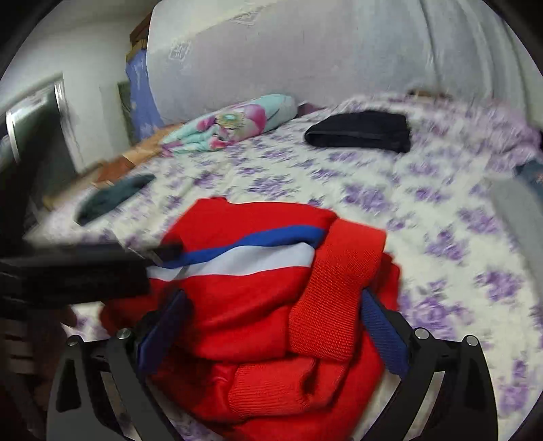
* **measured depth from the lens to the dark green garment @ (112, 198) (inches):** 15.9
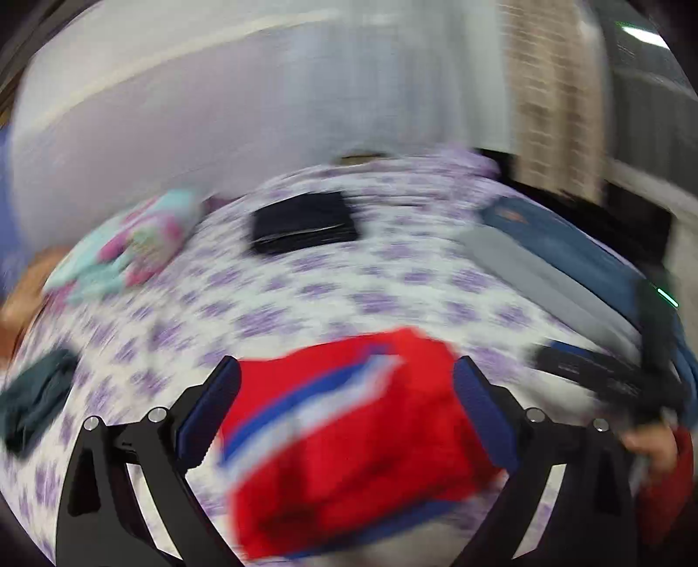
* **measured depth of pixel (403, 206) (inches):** 26.9
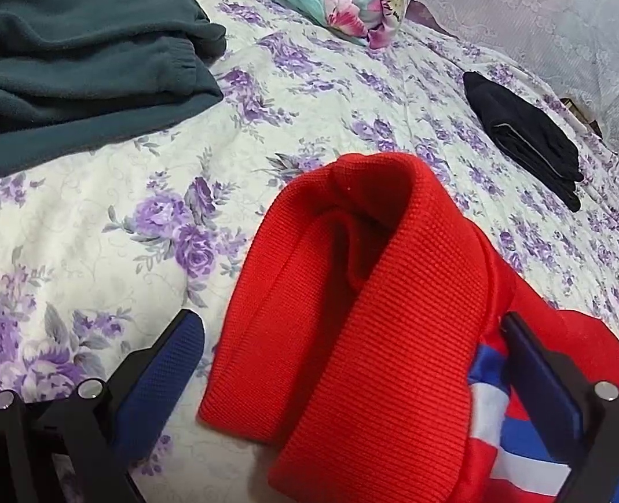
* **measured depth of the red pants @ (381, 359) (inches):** 3.0
